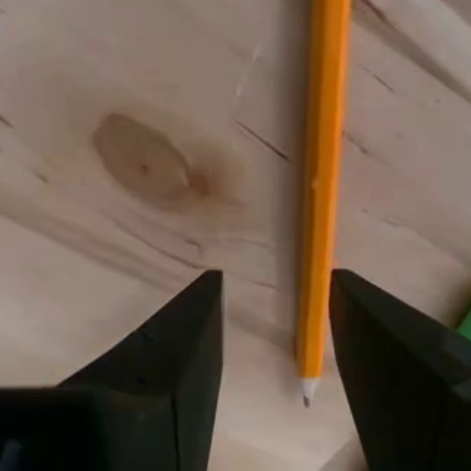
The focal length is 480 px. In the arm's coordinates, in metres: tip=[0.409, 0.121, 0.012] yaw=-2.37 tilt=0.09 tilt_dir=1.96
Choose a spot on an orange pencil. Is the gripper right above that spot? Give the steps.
Orange pencil: pixel (325, 118)
Going straight down, the gripper lands at: (280, 252)
Offset right in the image ≈ 0.009 m
Offset up in the image ≈ 0.036 m
Image right, in the arm's axes = (cos(yaw), sin(yaw)) = (cos(-2.37), sin(-2.37)) = (-0.717, -0.697)
Image up, in the arm's axes = (-sin(yaw), cos(yaw)) = (0.697, -0.717)
Move = offset right × image right + offset up × image up = 0.009 × (-0.717, -0.697) + 0.036 × (0.697, -0.717) = (0.019, -0.032) m
New position = tip + move = (0.409, 0.121) + (0.019, -0.032) = (0.428, 0.089) m
Distance to move = √(0.019² + (-0.032)²) = 0.037 m
Lined up (within 0.02 m)? 0.037 ≥ 0.02, so no
